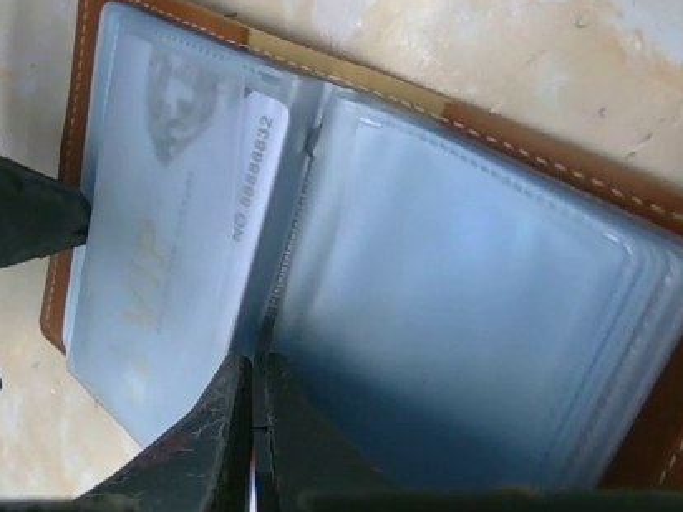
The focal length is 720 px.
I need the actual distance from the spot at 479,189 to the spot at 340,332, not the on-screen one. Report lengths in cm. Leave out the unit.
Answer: 3.9
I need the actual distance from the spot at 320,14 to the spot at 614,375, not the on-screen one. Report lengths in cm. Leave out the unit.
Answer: 8.3
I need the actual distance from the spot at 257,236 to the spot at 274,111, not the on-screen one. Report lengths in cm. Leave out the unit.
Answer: 2.4
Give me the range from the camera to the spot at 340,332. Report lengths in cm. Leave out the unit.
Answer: 13.6
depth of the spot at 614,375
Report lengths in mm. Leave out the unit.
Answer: 106
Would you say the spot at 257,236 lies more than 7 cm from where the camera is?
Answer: Yes
